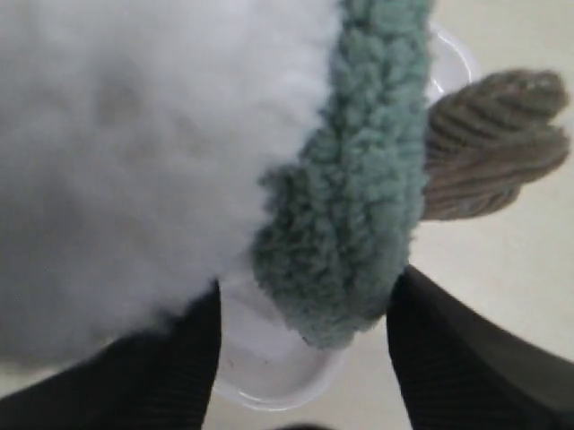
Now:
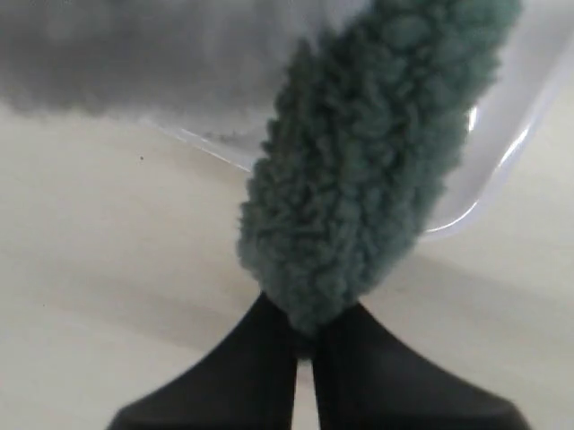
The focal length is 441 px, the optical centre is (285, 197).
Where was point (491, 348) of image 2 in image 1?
out of view
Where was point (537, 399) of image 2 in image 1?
out of view
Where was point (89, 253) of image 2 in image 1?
out of view
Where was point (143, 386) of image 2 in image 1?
out of view
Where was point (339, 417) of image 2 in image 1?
on the gripper
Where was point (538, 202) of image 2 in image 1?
[381, 373]
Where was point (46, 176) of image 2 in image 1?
out of view
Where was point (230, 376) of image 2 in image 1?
on the gripper
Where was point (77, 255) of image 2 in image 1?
out of view
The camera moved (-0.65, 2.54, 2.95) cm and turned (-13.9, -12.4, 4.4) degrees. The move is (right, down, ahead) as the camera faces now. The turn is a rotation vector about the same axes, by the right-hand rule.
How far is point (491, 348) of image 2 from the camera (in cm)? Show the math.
Match in image 1: out of view, so can't triangulate
Estimated depth ≈ 19.8 cm
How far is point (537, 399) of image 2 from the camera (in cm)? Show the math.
Match in image 1: out of view, so can't triangulate
Estimated depth ≈ 20.3 cm
